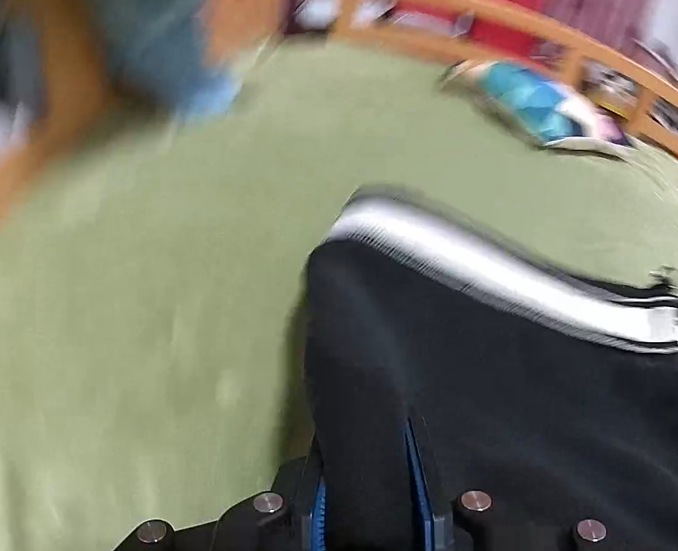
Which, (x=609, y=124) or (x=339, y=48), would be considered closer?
(x=609, y=124)

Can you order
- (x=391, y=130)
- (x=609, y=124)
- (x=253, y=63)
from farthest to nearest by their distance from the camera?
(x=253, y=63), (x=609, y=124), (x=391, y=130)

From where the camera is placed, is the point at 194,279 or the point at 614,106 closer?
the point at 194,279

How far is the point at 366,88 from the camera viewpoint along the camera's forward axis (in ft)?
2.19

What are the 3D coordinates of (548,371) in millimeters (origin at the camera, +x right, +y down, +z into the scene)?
(112, 49, 179)

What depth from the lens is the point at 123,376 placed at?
178 millimetres

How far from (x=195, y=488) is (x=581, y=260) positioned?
36.1 cm

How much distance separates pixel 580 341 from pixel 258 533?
0.670 ft

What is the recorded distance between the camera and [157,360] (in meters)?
0.19

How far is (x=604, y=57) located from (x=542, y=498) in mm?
1183

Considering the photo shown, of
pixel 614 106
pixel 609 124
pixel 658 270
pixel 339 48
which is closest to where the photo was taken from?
pixel 658 270

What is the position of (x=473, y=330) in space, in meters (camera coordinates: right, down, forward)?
(0.070, 0.028, 0.192)

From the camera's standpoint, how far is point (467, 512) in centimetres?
6.6

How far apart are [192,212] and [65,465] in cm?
21.8

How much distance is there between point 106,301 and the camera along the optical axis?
0.22 metres

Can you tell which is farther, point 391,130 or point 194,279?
point 391,130

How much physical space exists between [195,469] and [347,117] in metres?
0.49

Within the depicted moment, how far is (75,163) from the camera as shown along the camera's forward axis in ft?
1.19

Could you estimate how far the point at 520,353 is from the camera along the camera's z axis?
0.18 meters

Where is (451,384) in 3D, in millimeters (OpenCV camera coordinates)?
(53, 51, 170)

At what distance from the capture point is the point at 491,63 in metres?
0.66

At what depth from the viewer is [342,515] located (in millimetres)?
80

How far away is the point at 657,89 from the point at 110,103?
1.35 m
